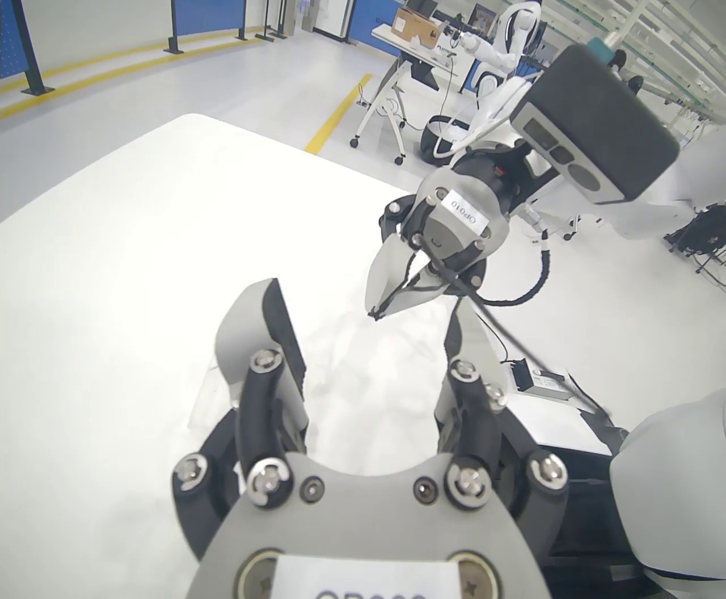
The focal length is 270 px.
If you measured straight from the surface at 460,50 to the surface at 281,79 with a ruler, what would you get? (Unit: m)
1.95 meters
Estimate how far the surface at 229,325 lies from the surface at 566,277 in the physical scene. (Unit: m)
2.48 meters
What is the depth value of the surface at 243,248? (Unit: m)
0.38 meters
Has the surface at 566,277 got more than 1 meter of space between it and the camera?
Yes
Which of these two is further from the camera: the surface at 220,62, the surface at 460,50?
The surface at 220,62
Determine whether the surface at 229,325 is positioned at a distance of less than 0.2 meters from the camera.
Yes
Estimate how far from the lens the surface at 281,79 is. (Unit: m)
2.76 meters
